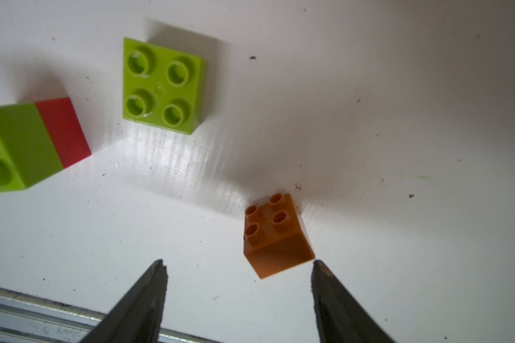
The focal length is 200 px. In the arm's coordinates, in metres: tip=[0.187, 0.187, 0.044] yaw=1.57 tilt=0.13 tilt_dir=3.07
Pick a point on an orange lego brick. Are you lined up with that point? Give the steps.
Orange lego brick: pixel (277, 236)
Where the gripper would land: (237, 222)
Error right in the picture ≈ 0.020 m
Error up in the picture ≈ 0.014 m (measured parallel to the ground, though from here the point appears below the landing spot)
Picture right, in the arm's axes = (cos(yaw), sin(yaw)) = (cos(1.57), sin(1.57)) = (0.001, 1.000)
Picture up, in the arm's axes = (-sin(yaw), cos(yaw)) = (-1.000, 0.001)
Move = error right × picture right + error up × picture up = 0.020 × (0.001, 1.000) + 0.014 × (-1.000, 0.001) = (-0.014, 0.020) m
Goal = tip + move = (0.187, 0.187) + (-0.014, 0.020) = (0.173, 0.207) m
Distance to move = √((-0.014)² + 0.020²) = 0.024 m
Lined up (within 0.02 m)? 0.024 ≥ 0.02, so no
